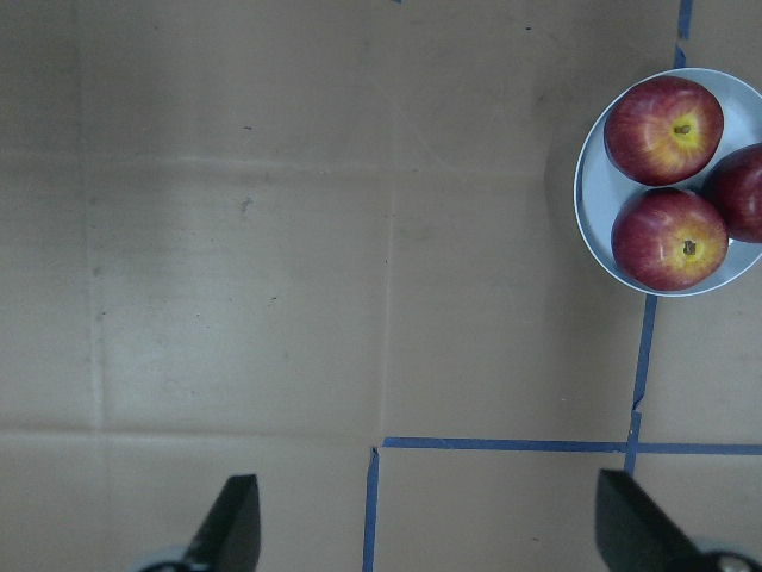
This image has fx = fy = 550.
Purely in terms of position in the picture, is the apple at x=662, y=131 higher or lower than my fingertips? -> Higher
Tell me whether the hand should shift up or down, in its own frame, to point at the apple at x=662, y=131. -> Up
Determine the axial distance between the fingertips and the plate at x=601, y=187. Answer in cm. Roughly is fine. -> 31 centimeters
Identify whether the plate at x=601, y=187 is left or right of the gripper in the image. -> Right
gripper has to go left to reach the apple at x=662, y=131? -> No
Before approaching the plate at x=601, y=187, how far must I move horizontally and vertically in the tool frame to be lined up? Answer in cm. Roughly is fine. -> Right: 17 centimeters / up: 11 centimeters
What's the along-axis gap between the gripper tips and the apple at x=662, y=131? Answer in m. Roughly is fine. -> 0.24 meters
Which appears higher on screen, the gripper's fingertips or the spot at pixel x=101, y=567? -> The gripper's fingertips
